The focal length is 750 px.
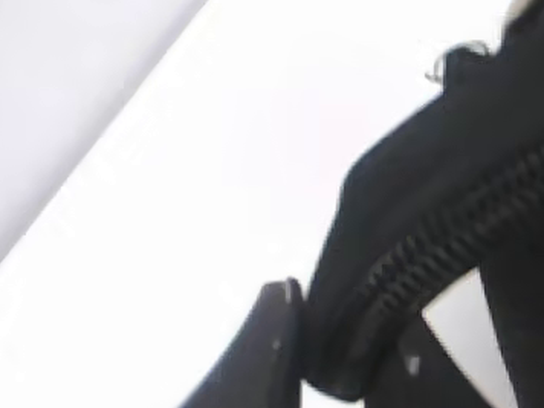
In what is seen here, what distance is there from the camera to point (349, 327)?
0.094 m

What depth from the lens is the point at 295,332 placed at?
0.102 meters

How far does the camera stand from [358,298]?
0.305 ft

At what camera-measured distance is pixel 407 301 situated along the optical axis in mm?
91

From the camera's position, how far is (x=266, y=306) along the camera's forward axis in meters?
0.109

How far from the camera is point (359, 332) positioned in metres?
0.094

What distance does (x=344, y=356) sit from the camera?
0.096 metres
